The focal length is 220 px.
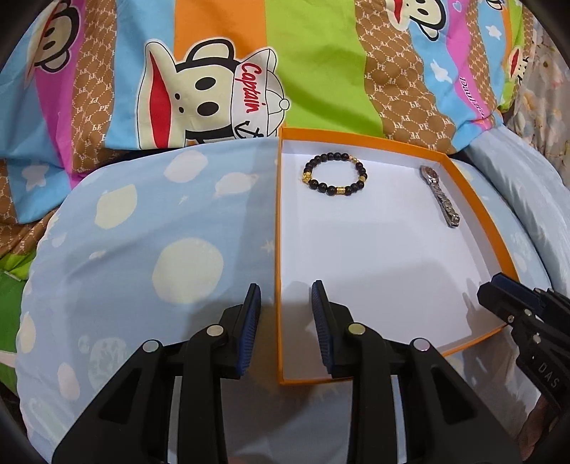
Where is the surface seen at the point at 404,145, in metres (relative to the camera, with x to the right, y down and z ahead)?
(0.137, -0.098, 0.209)

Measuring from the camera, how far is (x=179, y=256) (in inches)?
5.45

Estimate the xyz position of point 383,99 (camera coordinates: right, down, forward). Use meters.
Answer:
(0.156, -0.207, 0.274)

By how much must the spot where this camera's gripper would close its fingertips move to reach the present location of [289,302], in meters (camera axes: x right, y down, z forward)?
(0.003, 0.007, -0.005)

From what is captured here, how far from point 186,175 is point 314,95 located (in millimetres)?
201

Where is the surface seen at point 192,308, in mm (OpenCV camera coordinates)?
(-55, 46, 118)

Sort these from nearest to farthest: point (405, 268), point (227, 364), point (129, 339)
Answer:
point (227, 364) → point (129, 339) → point (405, 268)

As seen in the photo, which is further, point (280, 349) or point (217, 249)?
point (217, 249)

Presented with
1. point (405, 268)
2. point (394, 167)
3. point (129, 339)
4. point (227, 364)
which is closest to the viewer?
point (227, 364)

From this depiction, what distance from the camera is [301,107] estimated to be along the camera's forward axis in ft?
0.889

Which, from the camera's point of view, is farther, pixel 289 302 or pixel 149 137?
pixel 149 137

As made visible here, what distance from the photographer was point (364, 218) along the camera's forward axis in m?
0.169

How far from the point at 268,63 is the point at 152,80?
159mm

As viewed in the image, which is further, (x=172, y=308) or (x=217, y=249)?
(x=217, y=249)

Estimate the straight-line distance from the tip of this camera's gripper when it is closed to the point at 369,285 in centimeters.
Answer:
5.6

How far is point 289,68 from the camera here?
0.778 feet

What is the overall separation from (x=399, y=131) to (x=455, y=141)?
0.404 feet

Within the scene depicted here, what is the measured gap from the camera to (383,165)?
221mm

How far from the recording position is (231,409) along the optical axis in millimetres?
85

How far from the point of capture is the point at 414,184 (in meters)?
0.206

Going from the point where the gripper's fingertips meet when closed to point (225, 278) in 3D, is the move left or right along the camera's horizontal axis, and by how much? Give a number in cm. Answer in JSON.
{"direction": "left", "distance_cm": 3.7}

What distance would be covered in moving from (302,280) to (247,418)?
0.090m

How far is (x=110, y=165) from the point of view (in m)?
0.211

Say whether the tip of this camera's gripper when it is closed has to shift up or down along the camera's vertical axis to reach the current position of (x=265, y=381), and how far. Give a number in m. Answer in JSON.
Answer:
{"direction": "down", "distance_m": 0.045}

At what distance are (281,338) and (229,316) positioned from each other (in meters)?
0.039

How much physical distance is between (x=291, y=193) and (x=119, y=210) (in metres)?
0.159

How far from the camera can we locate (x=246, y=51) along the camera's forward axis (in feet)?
0.723
